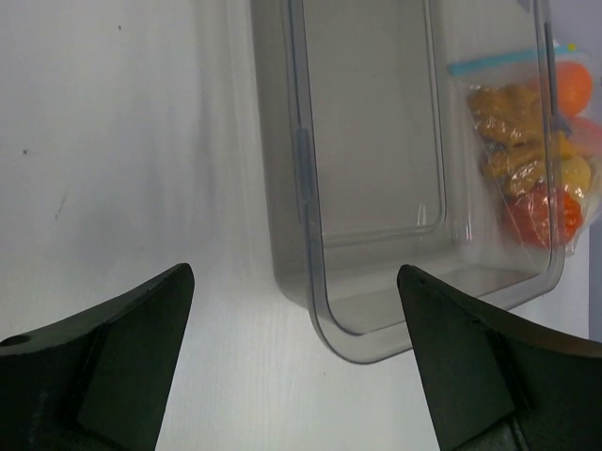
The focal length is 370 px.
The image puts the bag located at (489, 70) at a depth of 18 inches.
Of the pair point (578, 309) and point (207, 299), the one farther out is point (578, 309).
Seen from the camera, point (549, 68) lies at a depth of 14 inches.
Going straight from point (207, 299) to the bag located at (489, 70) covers 17 inches.
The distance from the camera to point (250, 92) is 11 inches.
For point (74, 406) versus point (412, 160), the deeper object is point (412, 160).
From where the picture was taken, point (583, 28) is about 22 inches away.
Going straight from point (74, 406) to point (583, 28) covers 31 inches.
